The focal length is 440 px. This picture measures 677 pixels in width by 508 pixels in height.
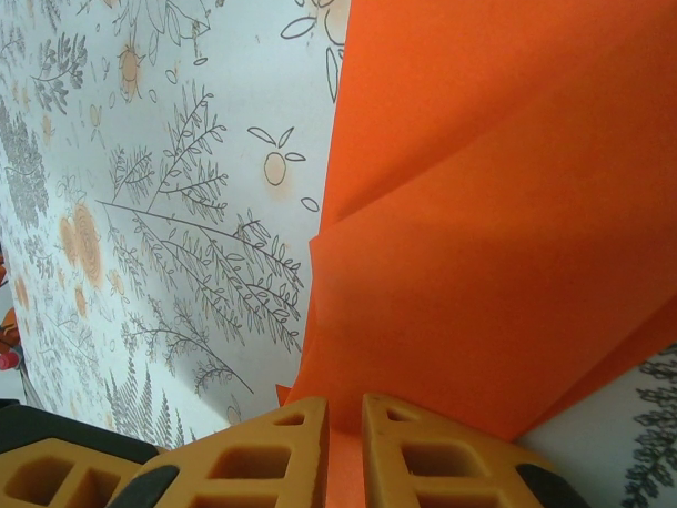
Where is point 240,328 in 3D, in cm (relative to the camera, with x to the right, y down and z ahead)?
(-2.9, 2.3, 13.2)

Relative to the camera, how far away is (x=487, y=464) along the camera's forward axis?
64 mm

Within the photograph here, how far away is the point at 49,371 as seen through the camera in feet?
1.379

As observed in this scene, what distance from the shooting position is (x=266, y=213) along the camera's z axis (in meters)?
0.111

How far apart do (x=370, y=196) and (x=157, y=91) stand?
0.100m

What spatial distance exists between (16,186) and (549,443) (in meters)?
0.432

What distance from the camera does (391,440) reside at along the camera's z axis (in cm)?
7.1

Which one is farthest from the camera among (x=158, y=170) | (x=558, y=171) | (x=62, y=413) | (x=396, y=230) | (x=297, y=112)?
(x=62, y=413)

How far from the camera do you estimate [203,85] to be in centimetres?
12.2

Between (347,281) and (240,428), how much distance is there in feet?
0.109

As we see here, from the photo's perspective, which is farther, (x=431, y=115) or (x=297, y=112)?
(x=297, y=112)

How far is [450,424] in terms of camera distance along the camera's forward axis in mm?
76

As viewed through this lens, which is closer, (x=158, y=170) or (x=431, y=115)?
(x=431, y=115)

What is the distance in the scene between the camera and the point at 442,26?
0.210ft

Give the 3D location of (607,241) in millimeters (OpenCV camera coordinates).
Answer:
(33, -2, 53)

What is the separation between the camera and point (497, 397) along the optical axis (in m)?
0.069

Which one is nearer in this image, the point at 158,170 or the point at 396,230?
the point at 396,230

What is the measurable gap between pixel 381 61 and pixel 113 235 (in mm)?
173

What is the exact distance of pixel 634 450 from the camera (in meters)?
0.059

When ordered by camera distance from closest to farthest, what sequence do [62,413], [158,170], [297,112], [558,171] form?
[558,171] → [297,112] → [158,170] → [62,413]

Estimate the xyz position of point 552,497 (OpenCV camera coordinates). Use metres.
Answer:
(0.028, 0.032, 0.056)

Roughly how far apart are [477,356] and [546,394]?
0.011 m
